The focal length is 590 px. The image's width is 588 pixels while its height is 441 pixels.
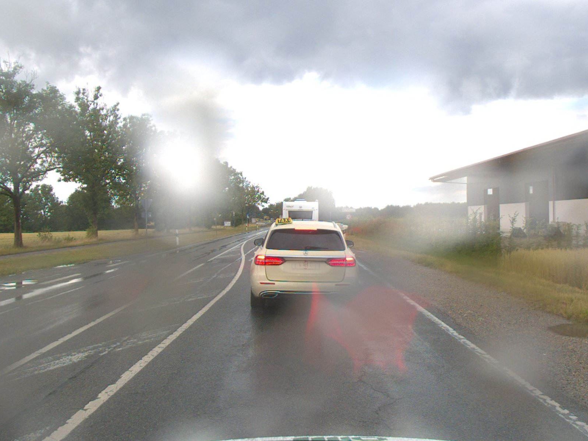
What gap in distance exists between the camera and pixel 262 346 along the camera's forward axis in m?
9.08

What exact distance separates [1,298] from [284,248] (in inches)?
170

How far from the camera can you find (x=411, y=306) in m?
10.5

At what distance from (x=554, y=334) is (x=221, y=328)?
4.80 m

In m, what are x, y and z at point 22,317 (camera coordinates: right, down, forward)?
(-4.26, 1.44, 9.43)

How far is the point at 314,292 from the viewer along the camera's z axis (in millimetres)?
9162

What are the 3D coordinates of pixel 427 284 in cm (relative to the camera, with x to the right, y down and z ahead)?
(327, 150, 1439)

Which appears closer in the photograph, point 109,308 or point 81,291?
point 109,308

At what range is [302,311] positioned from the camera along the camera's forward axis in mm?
9266

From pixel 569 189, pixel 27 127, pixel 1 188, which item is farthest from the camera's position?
pixel 569 189

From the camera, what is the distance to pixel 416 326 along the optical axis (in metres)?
8.62

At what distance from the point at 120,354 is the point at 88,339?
3.57 ft

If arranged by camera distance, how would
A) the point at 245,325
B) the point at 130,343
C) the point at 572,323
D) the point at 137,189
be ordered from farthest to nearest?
1. the point at 137,189
2. the point at 572,323
3. the point at 245,325
4. the point at 130,343

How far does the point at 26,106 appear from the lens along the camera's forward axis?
39848mm

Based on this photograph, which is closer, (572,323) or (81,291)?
(572,323)

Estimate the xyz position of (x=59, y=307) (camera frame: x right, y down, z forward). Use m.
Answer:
(-4.13, 1.46, 10.57)

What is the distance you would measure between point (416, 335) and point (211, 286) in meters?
6.65

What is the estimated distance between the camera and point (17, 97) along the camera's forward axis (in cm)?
3646

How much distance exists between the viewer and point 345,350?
908cm

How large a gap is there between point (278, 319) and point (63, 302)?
472 centimetres

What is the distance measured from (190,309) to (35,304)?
134 inches

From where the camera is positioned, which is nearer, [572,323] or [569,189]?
[572,323]

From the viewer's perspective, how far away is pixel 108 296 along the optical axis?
40.3 ft
